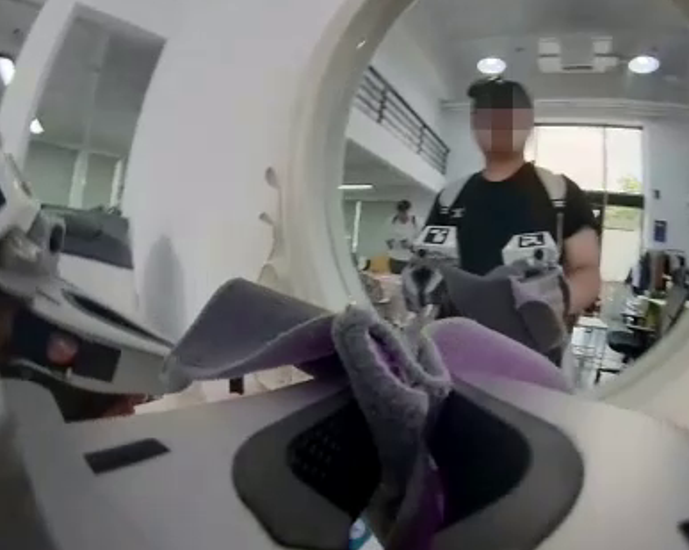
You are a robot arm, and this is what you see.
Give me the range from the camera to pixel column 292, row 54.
13.5 inches

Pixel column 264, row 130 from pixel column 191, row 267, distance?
15.5 inches

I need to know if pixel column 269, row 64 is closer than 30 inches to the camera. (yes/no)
Yes

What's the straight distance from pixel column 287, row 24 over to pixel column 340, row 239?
15.5 inches

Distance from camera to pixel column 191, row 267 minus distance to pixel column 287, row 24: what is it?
10.7 inches

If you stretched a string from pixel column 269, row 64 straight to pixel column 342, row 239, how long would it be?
13.2 inches

